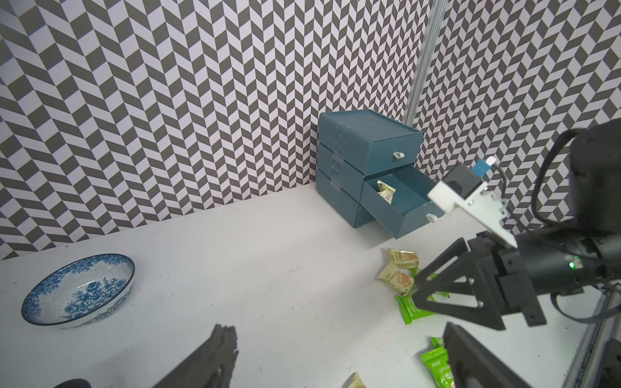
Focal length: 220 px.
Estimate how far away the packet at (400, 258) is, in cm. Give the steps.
True size ≈ 6.6 cm
Opposite edges: (388, 257), (417, 261)
Size in pixels = √((417 - 388)² + (261 - 257)²) = 29 px
Distance from the camera = focal length × true size / size in pixels = 220 × 6.6 / 29 = 50.1 cm
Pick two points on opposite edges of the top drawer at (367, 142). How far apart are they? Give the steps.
True size ≈ 27.1 cm
Opposite edges: (318, 121), (414, 162)
Size in pixels = √((414 - 318)² + (162 - 121)²) = 104 px
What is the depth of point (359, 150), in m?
0.492
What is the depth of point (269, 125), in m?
0.591
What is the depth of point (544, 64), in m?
0.553
